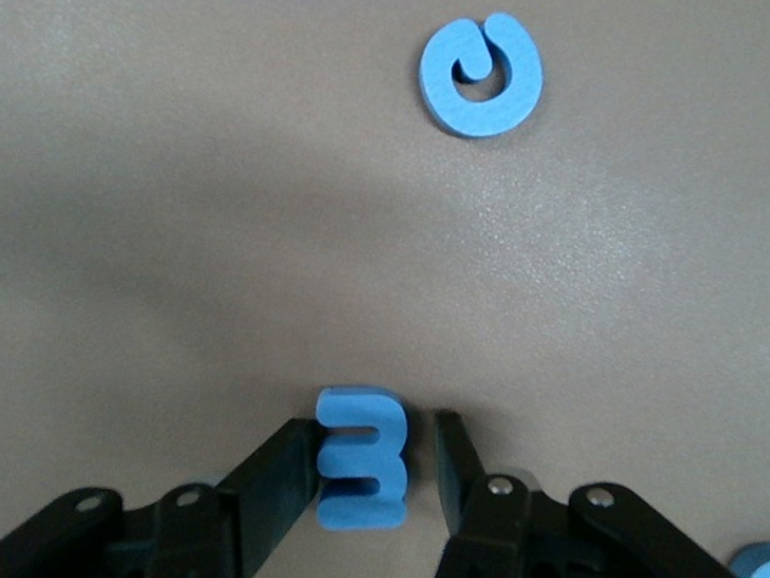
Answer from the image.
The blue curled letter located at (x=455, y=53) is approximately 32 mm in width.
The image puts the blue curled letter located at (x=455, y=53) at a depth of 145 mm.
